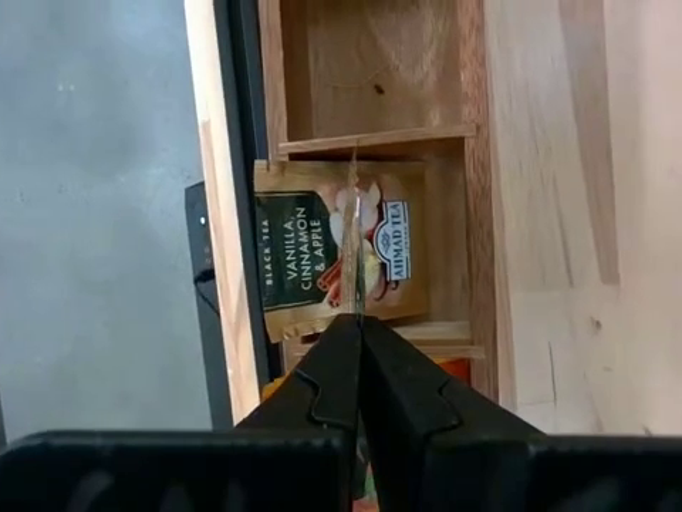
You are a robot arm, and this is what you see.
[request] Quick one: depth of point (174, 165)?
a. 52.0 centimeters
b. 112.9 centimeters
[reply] b. 112.9 centimeters
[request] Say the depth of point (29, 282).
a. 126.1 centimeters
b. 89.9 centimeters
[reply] a. 126.1 centimeters
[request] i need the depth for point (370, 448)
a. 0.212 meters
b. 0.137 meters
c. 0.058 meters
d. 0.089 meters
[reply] d. 0.089 meters
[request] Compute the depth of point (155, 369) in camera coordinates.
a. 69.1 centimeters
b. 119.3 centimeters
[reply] b. 119.3 centimeters
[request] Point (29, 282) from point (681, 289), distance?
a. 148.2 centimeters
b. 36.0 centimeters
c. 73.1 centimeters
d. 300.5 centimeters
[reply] a. 148.2 centimeters
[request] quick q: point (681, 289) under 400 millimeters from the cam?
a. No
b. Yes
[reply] b. Yes
